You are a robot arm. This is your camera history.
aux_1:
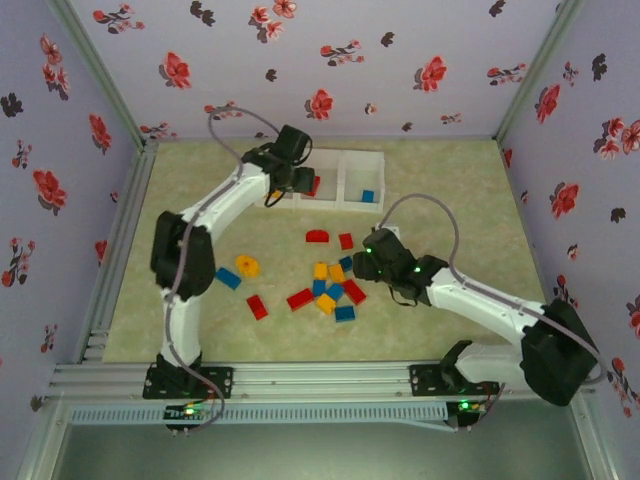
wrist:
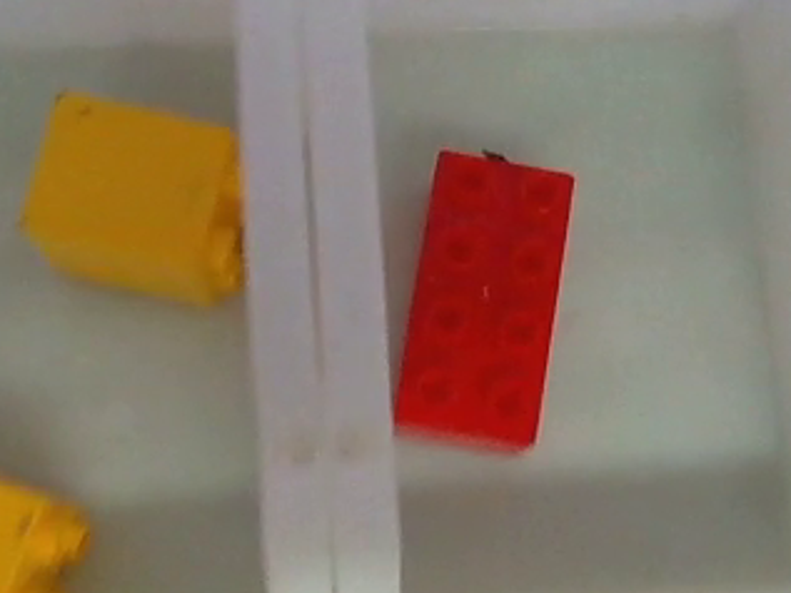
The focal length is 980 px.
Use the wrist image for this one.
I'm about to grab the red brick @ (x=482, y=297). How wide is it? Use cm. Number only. 3.2
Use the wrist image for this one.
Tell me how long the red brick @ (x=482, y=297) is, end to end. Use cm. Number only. 6.4
